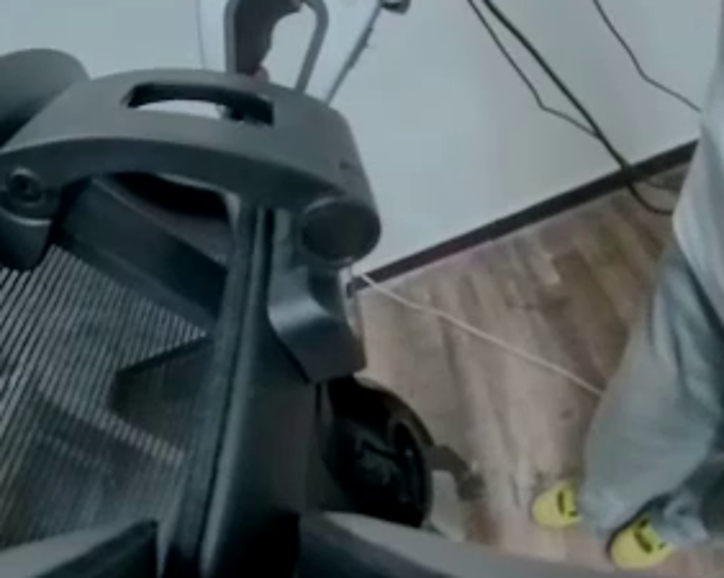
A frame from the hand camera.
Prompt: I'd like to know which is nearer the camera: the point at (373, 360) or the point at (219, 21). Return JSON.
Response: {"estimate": "point at (219, 21)"}

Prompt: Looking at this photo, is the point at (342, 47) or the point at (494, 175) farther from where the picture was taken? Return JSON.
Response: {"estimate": "point at (494, 175)"}

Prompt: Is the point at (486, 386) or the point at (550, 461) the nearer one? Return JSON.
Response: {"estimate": "point at (550, 461)"}

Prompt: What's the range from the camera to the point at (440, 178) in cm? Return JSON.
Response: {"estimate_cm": 121.4}

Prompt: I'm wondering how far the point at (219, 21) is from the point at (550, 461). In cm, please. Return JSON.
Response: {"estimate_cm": 104.5}

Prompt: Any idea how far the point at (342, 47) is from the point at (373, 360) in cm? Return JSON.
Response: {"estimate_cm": 110.6}

